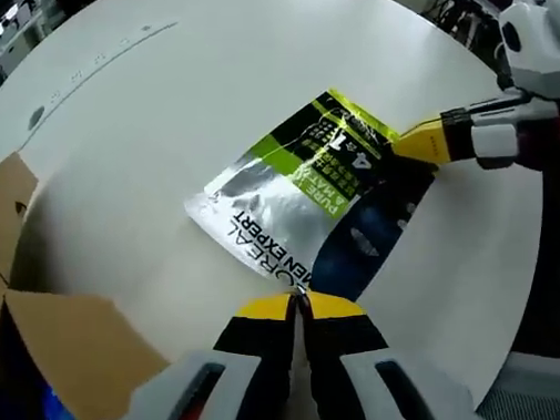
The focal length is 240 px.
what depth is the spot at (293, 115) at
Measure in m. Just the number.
0.176

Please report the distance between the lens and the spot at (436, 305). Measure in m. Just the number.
0.134

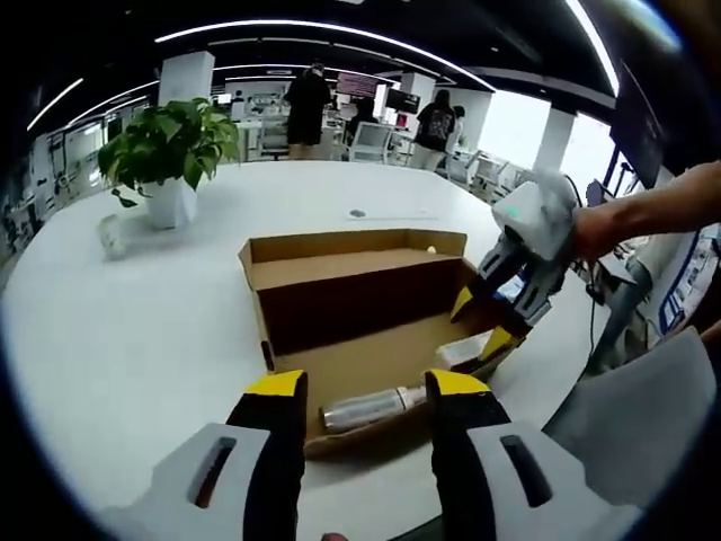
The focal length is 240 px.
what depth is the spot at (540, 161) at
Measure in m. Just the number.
3.714

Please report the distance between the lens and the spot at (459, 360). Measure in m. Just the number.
0.228

